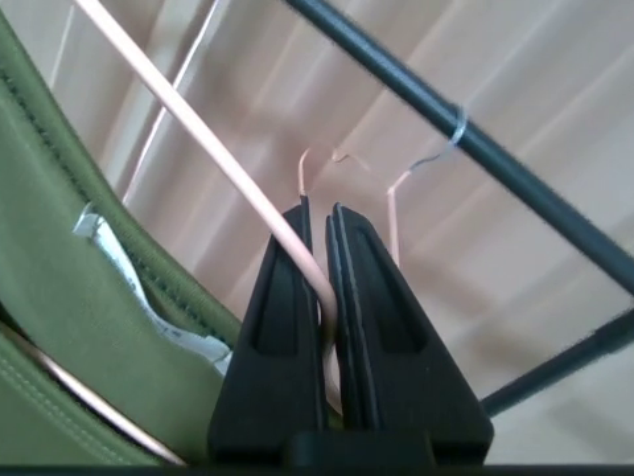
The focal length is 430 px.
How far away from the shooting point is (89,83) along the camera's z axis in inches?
24.99

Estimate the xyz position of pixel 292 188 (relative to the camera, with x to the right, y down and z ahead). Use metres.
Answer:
(-0.037, -0.074, 0.635)

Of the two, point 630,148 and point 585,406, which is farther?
point 585,406

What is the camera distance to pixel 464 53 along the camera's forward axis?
1.596 feet

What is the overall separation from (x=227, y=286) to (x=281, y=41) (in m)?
0.43

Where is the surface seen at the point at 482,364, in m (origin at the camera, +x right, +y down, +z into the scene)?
(0.268, 0.205, 0.706)

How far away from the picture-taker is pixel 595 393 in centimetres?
67.3

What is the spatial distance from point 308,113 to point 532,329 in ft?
1.49

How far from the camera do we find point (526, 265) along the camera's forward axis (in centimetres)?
59.1

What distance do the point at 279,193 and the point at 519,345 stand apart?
0.43 meters

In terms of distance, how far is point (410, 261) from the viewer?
64.1 centimetres

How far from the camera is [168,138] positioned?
2.129 ft

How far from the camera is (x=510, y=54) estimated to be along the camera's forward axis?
0.47m

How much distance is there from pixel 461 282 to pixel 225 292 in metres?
0.41

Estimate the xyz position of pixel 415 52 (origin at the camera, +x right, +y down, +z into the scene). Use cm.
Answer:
(11.3, -21.4, 49.7)

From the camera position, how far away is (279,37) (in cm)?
52.2

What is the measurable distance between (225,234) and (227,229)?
1.3 centimetres

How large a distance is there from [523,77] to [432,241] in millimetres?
233

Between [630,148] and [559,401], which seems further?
[559,401]

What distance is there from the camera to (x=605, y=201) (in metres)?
0.52
